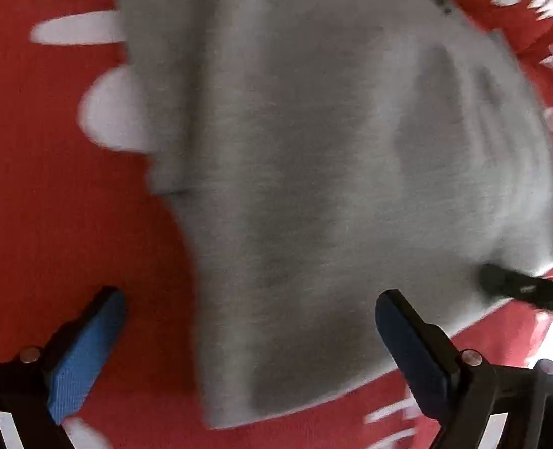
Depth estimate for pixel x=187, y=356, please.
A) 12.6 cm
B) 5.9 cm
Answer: A
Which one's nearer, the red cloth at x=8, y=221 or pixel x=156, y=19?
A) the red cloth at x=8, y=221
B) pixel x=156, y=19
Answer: A
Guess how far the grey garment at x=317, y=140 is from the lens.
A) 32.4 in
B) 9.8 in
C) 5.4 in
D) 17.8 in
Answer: C
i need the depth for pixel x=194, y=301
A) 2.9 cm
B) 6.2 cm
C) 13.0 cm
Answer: C
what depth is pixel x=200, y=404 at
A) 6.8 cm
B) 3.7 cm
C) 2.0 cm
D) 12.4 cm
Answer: D
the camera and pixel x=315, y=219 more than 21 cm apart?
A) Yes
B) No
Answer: B
